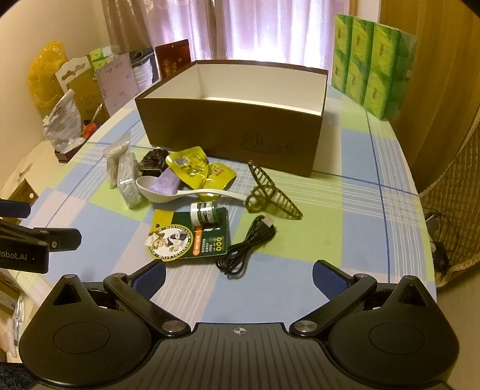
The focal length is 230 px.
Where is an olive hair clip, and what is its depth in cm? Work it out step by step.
Location: (270, 197)
Endpoints: (250, 213), (278, 188)
Size in pixels = √((278 − 250)² + (213 − 188)²) = 38 px
Real size ≈ 5.9 cm
Distance = focal length × real size / size in pixels = 230 × 5.9 / 38 = 35.7 cm
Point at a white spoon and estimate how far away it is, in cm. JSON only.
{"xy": [179, 193], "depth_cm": 32.9}
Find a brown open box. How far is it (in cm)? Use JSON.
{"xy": [227, 126], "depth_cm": 34.1}
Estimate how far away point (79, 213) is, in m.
0.341
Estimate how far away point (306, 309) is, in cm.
23.3
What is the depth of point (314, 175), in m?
0.367
